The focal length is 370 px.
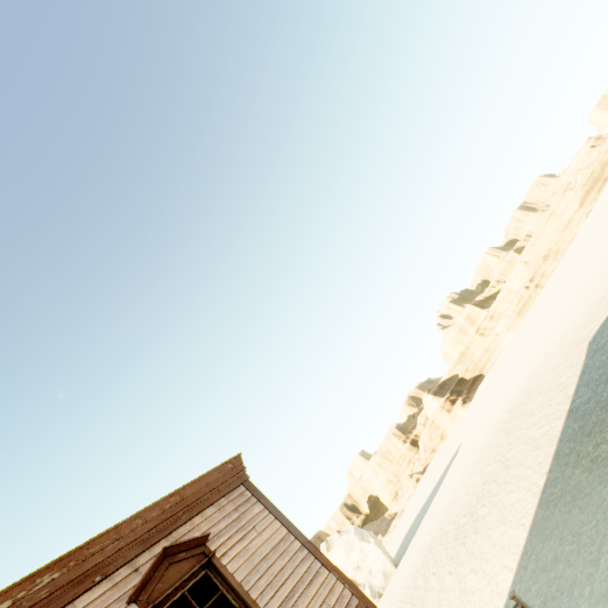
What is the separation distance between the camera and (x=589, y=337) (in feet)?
62.4

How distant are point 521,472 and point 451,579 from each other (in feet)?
19.6

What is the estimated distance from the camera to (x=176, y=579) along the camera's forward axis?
555 centimetres

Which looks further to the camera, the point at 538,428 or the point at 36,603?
the point at 538,428

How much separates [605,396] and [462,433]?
47.9 metres

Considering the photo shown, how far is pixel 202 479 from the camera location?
7062mm

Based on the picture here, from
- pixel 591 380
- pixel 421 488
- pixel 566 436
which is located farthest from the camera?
pixel 421 488

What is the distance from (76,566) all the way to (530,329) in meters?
60.7

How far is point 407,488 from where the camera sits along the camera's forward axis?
7226cm

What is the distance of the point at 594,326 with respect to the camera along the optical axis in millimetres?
19389

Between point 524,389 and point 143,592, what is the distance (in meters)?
30.3

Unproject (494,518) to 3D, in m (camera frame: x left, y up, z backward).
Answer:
(-8.61, -9.63, -16.30)

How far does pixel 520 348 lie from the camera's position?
166ft

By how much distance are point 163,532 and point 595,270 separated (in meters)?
36.3

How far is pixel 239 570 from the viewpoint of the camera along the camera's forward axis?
6034 millimetres

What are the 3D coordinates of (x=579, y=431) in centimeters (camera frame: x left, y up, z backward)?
(-1001, -461, -1285)

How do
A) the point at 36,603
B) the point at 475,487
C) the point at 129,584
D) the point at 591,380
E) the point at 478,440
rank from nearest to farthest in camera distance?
1. the point at 36,603
2. the point at 129,584
3. the point at 591,380
4. the point at 475,487
5. the point at 478,440

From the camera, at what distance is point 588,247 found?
44816mm

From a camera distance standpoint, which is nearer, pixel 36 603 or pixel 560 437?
pixel 36 603

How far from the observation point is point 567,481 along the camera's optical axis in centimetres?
1138

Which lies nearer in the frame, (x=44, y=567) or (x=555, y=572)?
(x=44, y=567)

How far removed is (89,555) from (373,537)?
136ft

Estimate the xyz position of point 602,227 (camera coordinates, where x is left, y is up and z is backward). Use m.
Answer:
(-37.10, 9.43, -43.29)
